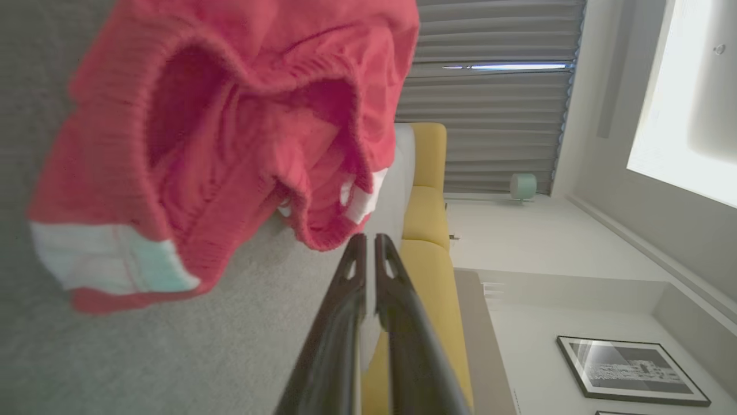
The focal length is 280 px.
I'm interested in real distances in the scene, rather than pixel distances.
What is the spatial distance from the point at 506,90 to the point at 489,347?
9.992 ft

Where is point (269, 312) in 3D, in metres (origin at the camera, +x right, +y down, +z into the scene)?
(-0.071, 0.066, 0.201)

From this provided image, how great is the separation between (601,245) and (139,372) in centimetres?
300.8

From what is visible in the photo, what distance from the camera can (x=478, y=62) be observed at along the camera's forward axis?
321.9 cm

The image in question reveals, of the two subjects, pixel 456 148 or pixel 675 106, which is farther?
pixel 456 148

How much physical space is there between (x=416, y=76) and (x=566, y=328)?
2986 millimetres

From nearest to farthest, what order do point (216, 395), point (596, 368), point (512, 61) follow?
point (216, 395) < point (596, 368) < point (512, 61)

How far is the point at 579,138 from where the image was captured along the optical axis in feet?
10.732

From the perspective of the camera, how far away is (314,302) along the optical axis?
275 mm

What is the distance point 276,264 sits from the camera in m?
0.207

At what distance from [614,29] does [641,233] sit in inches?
85.90

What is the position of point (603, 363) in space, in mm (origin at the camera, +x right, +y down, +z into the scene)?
(1314, 807, 1516)

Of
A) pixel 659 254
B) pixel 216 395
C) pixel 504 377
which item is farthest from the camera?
pixel 659 254

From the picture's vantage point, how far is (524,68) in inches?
124.16

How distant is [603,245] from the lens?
2306 mm

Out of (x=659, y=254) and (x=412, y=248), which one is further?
(x=659, y=254)

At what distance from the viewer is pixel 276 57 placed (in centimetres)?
9.3

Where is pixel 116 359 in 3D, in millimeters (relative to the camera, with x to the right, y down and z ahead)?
(-98, 54, 105)

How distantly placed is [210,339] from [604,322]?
2447 mm

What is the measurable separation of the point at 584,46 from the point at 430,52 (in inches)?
64.83

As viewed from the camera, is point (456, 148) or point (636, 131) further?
point (456, 148)

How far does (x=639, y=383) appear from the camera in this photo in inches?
54.90

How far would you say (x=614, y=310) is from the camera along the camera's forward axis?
1.928 m
